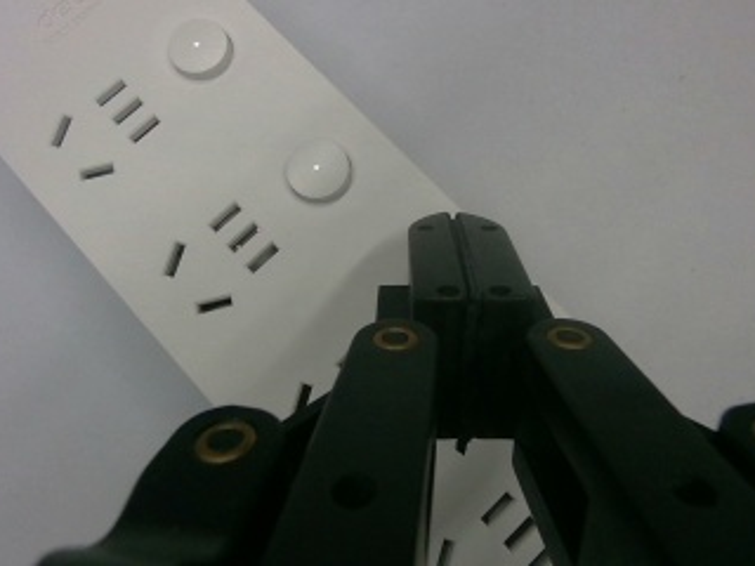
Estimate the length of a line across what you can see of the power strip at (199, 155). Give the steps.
Actual size ≈ 6.8 cm
Edges: (90, 260), (303, 56)
Size in the image = √((303 − 90)² + (260 − 56)²) = 295 px
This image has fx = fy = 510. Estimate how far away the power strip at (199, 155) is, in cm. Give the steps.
Depth = focal length × actual size ÷ size in the image = 510 × 6.8 ÷ 295 = 11.8 cm
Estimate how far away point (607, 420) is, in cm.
6.1
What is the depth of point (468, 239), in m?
0.10
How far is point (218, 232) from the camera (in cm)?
11.4
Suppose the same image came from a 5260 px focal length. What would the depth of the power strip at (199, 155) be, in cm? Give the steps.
Depth = focal length × actual size ÷ size in the image = 5260 × 6.8 ÷ 295 = 121.2 cm
